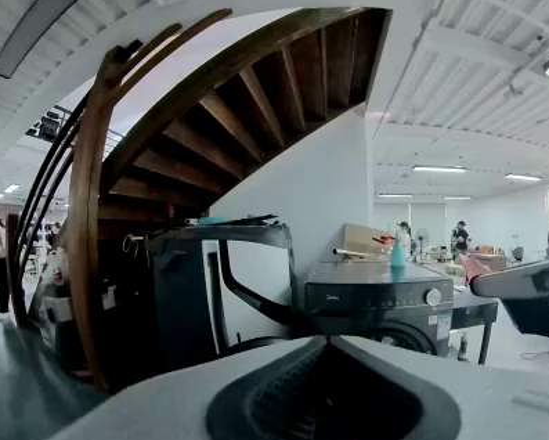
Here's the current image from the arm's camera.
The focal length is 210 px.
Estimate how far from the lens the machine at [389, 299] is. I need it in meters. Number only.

0.648

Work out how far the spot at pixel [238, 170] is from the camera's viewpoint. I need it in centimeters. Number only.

219.9

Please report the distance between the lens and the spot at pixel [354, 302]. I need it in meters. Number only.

0.685

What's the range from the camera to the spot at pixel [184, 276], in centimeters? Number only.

93.9

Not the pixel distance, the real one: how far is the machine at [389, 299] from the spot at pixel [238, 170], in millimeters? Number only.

1914

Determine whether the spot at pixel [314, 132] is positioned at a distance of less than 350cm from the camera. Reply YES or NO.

YES

